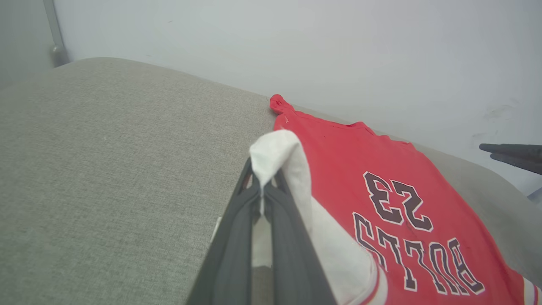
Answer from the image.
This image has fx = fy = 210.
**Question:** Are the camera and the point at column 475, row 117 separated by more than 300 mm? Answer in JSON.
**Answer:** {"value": true}

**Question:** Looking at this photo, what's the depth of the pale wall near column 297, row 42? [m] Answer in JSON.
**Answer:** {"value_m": 0.565}

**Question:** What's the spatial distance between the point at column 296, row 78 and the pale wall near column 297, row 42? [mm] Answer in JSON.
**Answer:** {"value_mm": 101}

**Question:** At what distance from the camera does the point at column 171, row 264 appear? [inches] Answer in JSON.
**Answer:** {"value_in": 6.4}

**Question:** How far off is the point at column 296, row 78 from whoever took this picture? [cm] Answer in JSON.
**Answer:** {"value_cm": 62.5}

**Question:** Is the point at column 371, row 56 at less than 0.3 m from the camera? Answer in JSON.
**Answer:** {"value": false}

